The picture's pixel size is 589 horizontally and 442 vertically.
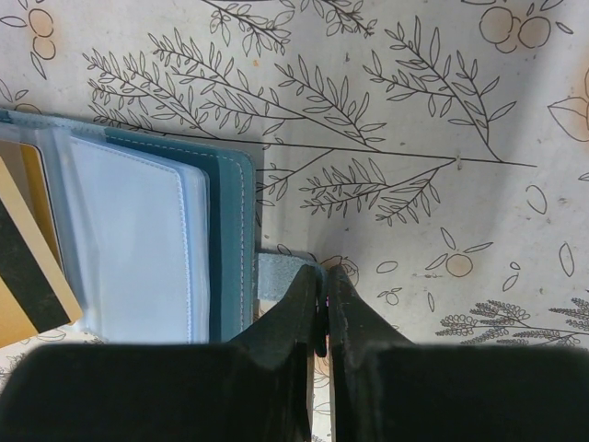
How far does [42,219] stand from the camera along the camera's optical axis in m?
0.168

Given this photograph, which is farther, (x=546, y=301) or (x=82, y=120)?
(x=82, y=120)

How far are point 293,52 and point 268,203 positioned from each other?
0.172 ft

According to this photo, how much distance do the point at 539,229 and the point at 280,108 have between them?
0.095 meters

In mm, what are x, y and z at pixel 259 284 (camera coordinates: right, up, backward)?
(-13, -25, -160)

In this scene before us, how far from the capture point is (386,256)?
0.144 meters

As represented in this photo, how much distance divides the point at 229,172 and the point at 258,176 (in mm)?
15

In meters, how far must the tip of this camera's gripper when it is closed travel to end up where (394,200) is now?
0.038

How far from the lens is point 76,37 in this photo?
144 mm

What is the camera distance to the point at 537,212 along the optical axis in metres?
0.123

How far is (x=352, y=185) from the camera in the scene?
0.137 metres

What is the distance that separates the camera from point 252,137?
14.0 cm

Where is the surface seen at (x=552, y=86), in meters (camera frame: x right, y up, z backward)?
(0.075, 0.039, -0.109)

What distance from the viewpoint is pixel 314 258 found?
0.153 metres

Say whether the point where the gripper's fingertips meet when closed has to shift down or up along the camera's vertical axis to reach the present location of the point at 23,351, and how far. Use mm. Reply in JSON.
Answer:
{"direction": "down", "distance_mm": 50}

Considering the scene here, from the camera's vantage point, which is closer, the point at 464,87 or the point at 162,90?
the point at 464,87

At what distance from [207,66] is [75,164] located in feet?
0.205

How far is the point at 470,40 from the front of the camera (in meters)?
0.111

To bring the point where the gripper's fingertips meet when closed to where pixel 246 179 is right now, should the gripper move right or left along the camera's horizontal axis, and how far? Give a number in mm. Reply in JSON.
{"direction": "left", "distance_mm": 27}

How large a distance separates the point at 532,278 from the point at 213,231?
11.2cm

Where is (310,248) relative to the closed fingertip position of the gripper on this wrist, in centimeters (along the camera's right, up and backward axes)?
(-0.4, 1.0, -0.3)

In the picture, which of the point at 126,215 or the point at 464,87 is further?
the point at 126,215

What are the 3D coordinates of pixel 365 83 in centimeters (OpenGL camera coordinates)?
(2.2, 4.3, -12.3)

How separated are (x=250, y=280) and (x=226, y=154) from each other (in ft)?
0.156

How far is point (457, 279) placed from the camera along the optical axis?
0.140 m
